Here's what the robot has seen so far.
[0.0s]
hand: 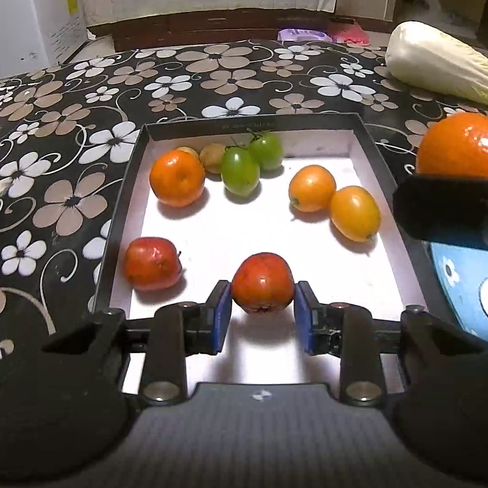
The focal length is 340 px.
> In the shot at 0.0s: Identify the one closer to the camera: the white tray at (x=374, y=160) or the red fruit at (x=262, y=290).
red fruit
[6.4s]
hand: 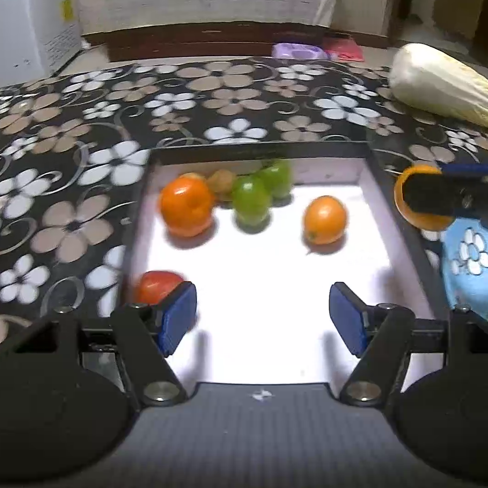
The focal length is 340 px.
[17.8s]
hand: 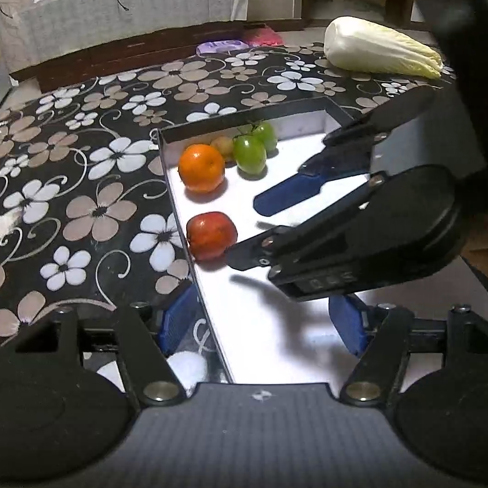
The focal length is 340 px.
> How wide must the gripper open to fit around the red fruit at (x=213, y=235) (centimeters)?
3.4
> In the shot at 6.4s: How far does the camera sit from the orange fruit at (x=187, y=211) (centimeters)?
21.7
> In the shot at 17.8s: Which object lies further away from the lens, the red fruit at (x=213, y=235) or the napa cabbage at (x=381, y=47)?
napa cabbage
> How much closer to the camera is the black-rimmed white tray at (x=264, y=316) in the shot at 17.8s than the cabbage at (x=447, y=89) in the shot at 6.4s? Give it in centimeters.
14.7
